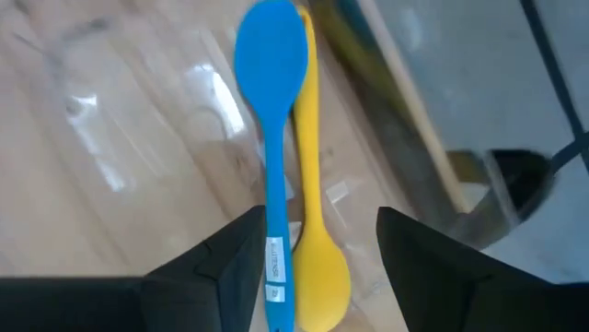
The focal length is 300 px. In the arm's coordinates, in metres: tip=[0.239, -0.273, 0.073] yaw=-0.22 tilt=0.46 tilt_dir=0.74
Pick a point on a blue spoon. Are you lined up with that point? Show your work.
Blue spoon: pixel (271, 175)
Going straight down, the gripper lands at: (282, 201)
Offset right in the image ≈ -0.006 m
Offset up in the image ≈ 0.015 m
Image right, in the arm's axes = (cos(yaw), sin(yaw)) = (cos(-0.22), sin(-0.22)) = (0.976, -0.218)
Image up, in the arm's axes = (-sin(yaw), cos(yaw)) = (0.218, 0.976)
Move = offset right × image right + offset up × image up = -0.006 × (0.976, -0.218) + 0.015 × (0.218, 0.976) = (-0.003, 0.016) m
New position = tip + move = (0.239, -0.273) + (-0.003, 0.016) = (0.236, -0.257) m
Length of the move = √((-0.003)² + 0.016²) = 0.016 m
Lined up (within 0.02 m)? 0.016 < 0.02, so yes
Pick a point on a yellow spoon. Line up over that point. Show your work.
Yellow spoon: pixel (312, 231)
Going straight down, the gripper lands at: (282, 201)
Offset right in the image ≈ 0.021 m
Offset up in the image ≈ -0.019 m
Image right, in the arm's axes = (cos(yaw), sin(yaw)) = (cos(-0.22), sin(-0.22)) = (0.976, -0.218)
Image up, in the arm's axes = (-sin(yaw), cos(yaw)) = (0.218, 0.976)
Move = offset right × image right + offset up × image up = 0.021 × (0.976, -0.218) + (-0.019) × (0.218, 0.976) = (0.016, -0.023) m
New position = tip + move = (0.239, -0.273) + (0.016, -0.023) = (0.255, -0.296) m
Length of the move = √(0.016² + (-0.023)²) = 0.028 m
Lined up before the move (within 0.02 m)? 0.028 ≥ 0.02, so no
